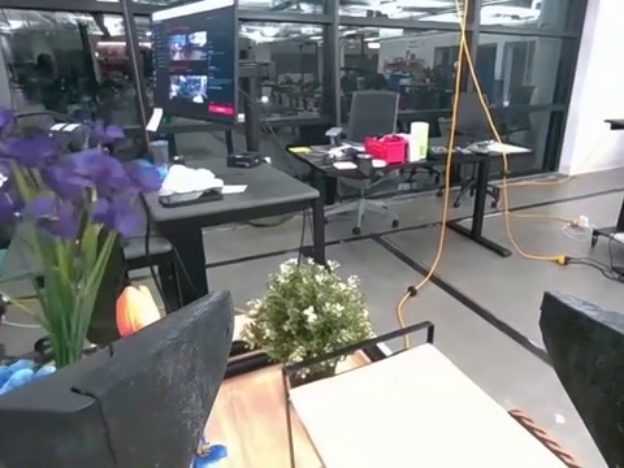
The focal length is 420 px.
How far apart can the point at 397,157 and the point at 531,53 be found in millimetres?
3345

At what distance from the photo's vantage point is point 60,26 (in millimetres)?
2930

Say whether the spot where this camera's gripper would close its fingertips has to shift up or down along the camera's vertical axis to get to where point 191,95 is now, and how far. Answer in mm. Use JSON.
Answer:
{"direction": "up", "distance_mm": 416}

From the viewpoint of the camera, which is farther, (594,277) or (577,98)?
(577,98)

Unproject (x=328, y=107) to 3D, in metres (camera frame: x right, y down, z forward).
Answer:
(0.151, -1.109, 3.684)

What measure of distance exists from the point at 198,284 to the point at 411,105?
3432 millimetres

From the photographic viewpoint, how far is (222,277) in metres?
2.896

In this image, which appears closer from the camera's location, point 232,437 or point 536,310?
point 232,437

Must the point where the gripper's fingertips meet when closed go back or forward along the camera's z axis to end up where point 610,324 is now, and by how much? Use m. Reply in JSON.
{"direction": "back", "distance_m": 0.030}

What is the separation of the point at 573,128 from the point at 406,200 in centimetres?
252.3

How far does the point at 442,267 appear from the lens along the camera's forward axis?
2945 mm

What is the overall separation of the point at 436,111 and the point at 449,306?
7.405ft

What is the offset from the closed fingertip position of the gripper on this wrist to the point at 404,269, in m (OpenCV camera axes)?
(0.645, 0.236, 2.840)

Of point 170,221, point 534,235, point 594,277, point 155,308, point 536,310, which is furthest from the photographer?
point 534,235

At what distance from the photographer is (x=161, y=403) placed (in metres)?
0.076

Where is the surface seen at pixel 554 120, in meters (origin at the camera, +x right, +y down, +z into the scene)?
(3.113, -1.463, 5.093)

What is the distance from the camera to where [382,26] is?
12.130ft

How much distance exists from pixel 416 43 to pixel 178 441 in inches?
170.67

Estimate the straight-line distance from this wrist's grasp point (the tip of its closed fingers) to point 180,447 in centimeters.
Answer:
5.7

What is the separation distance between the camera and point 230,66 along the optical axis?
106.3 cm

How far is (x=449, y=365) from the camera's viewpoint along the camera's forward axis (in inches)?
19.57

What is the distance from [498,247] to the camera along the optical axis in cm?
313.1

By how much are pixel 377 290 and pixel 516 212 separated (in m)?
2.109

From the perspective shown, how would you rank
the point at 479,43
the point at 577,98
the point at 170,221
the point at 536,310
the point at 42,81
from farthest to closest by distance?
1. the point at 577,98
2. the point at 479,43
3. the point at 42,81
4. the point at 536,310
5. the point at 170,221

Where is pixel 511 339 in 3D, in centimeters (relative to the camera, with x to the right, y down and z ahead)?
(106.6, 56.7, 214.6)

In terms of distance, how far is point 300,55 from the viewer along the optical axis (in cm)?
349.1

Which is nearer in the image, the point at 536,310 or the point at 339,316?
the point at 339,316
